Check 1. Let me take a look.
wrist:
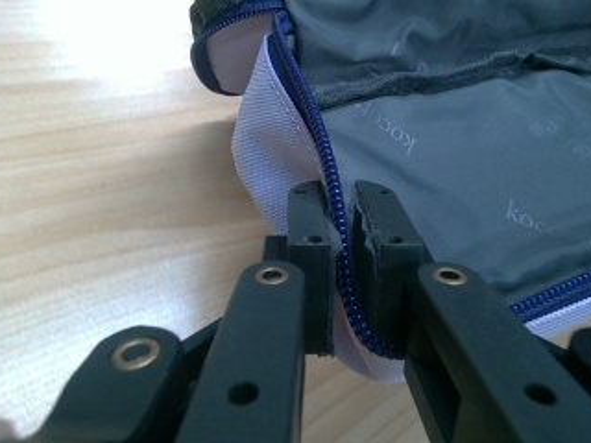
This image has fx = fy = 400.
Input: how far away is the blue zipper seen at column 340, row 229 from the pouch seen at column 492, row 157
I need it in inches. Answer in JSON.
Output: {"estimate_in": 3.3}
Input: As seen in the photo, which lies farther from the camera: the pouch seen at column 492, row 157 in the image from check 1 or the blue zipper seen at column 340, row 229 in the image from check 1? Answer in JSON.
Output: {"estimate": "pouch"}
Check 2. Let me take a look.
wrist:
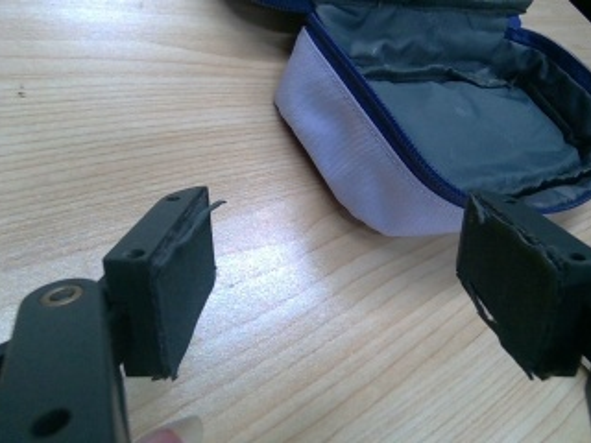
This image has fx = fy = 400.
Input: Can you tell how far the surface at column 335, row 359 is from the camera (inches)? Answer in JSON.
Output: {"estimate_in": 5.5}
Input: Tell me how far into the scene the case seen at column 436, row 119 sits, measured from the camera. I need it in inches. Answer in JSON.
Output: {"estimate_in": 9.0}
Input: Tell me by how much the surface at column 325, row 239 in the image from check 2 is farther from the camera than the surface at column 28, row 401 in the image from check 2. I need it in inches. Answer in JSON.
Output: {"estimate_in": 4.5}
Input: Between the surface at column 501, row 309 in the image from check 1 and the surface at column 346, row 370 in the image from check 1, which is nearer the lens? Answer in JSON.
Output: {"estimate": "surface at column 501, row 309 in the image from check 1"}
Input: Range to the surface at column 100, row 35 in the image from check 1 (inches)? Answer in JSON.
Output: {"estimate_in": 10.0}
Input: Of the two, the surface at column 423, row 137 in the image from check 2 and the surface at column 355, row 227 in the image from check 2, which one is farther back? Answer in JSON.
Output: {"estimate": "surface at column 423, row 137 in the image from check 2"}
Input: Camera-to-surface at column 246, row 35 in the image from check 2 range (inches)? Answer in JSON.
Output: {"estimate_in": 8.4}
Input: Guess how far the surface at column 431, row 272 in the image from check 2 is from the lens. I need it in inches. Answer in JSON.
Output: {"estimate_in": 7.0}
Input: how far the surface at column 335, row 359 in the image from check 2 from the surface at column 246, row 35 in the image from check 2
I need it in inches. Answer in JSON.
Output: {"estimate_in": 6.7}
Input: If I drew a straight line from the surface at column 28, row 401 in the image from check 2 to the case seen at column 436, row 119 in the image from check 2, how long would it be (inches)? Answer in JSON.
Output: {"estimate_in": 9.0}
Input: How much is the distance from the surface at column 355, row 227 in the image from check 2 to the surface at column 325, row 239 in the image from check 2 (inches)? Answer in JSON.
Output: {"estimate_in": 0.7}
